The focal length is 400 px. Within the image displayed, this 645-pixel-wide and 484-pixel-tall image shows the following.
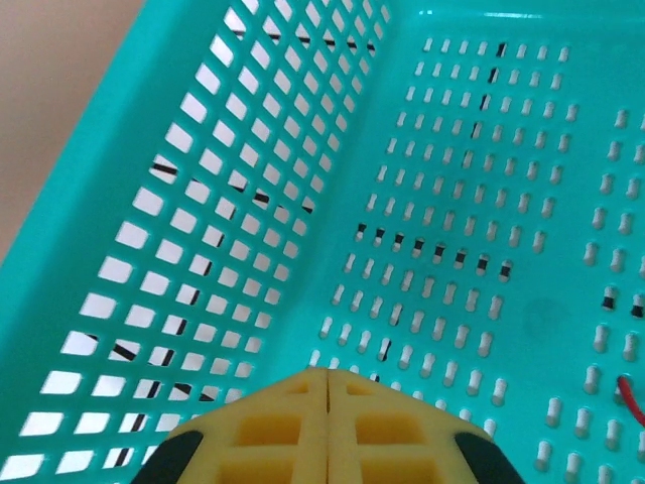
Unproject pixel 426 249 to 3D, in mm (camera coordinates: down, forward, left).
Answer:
(2, 171, -46)

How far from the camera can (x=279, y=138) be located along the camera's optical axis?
15.4cm

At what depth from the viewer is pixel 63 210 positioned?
0.098m

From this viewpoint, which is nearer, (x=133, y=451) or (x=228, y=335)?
(x=133, y=451)

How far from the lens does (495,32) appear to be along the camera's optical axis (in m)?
0.192

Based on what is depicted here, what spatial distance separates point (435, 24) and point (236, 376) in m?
0.194

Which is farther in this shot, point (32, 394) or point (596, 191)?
point (596, 191)

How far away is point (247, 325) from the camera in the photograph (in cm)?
15.7

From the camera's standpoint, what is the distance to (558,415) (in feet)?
0.457

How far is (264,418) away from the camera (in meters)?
0.072

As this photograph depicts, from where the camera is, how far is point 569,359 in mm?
144

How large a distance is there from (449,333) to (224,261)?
92 millimetres

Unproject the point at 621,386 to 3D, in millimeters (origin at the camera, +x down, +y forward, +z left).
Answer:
(49, 136, -104)

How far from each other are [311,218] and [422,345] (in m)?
0.071

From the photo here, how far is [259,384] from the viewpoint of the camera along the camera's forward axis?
0.168 meters

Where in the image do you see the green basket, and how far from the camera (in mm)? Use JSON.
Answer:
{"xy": [202, 151], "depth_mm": 125}

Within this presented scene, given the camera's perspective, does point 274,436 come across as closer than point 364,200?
Yes

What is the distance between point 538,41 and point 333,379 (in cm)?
18.8
